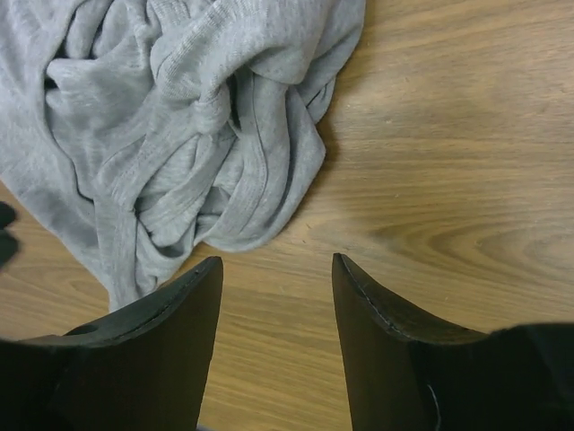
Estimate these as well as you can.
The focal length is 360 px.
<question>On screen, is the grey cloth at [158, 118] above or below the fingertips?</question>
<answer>above</answer>
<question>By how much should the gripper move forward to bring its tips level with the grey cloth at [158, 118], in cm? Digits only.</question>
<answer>9.6</answer>
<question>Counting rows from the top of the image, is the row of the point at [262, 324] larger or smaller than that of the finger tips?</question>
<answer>larger</answer>
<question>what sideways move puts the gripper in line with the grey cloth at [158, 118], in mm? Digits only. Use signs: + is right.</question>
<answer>-71</answer>
